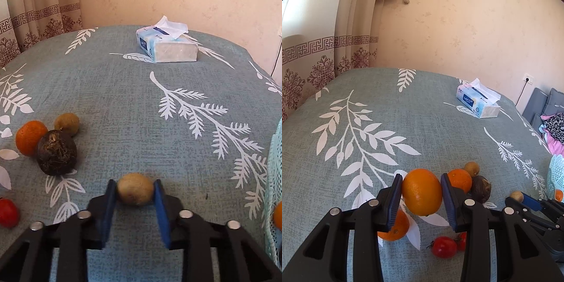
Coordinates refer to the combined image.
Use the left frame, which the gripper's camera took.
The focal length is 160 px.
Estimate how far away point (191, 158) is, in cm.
14.1
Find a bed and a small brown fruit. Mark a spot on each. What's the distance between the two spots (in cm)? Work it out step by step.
Bed: pixel (109, 92), depth ≈ 21.0 cm
Small brown fruit: pixel (135, 192), depth ≈ 10.5 cm
Offset in the image plane ≈ 11.1 cm
Depth offset = 21.0 - 10.5 = 10.5 cm
Straight-line distance = sqrt(offset in the image plane^2 + depth offset^2) = sqrt(11.1^2 + 10.5^2) = 15.3 cm
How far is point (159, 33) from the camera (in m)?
0.25
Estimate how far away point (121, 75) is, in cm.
23.6
